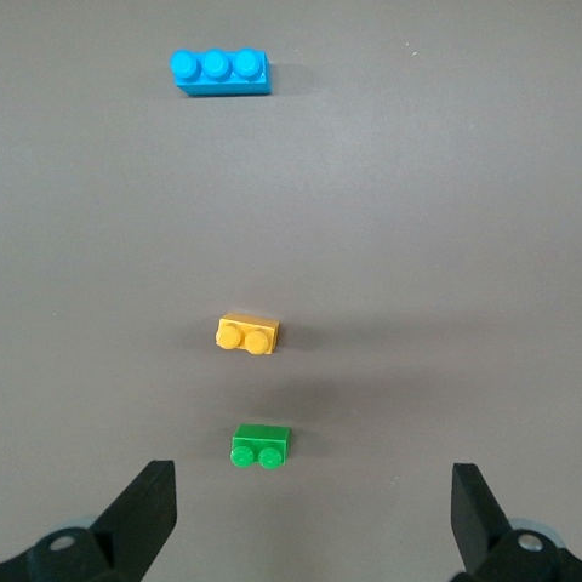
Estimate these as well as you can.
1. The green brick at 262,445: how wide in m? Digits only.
0.065
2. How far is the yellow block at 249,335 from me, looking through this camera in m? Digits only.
0.512
